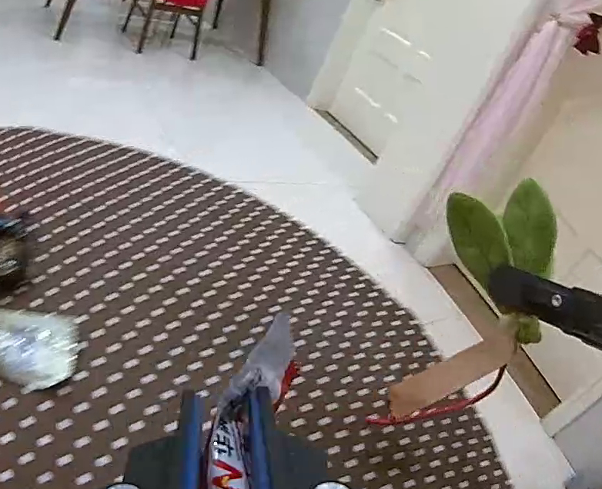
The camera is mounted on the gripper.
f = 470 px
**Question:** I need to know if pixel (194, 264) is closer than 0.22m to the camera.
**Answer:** no

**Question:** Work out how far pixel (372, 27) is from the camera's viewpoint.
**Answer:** The camera is 2.65m from pixel (372, 27).

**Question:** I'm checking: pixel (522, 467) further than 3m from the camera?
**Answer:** no

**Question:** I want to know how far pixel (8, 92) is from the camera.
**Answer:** 1.74m or so.

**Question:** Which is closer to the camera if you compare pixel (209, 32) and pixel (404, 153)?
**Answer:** Closer: pixel (404, 153)

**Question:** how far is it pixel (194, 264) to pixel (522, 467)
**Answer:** Roughly 1.48m in a straight line.

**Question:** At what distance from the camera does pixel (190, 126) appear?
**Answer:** Somewhere near 2.10m.

